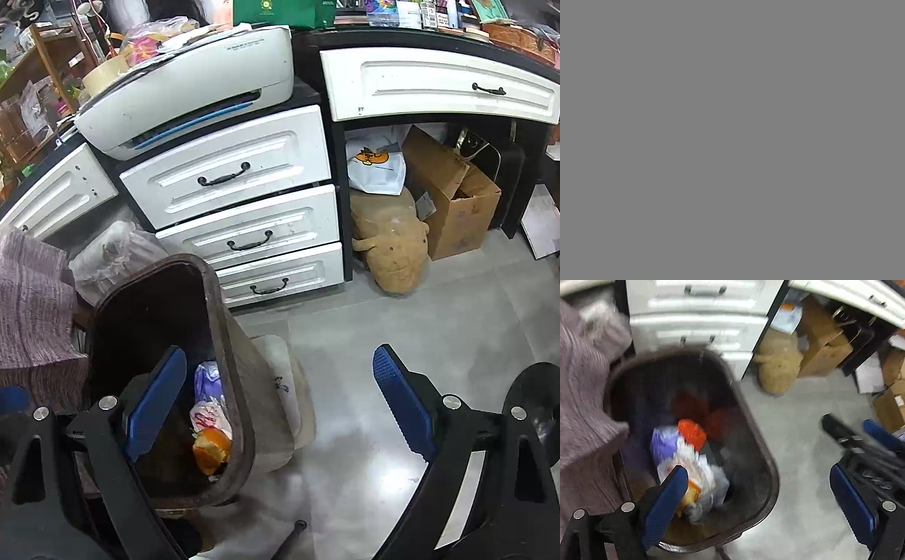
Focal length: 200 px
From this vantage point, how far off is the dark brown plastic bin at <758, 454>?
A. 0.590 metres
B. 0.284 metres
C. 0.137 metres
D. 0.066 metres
B
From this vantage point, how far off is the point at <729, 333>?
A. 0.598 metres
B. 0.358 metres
A
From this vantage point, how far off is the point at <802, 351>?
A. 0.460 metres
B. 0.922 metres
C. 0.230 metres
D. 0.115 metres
B
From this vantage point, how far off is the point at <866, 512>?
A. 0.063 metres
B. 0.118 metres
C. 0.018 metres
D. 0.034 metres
A
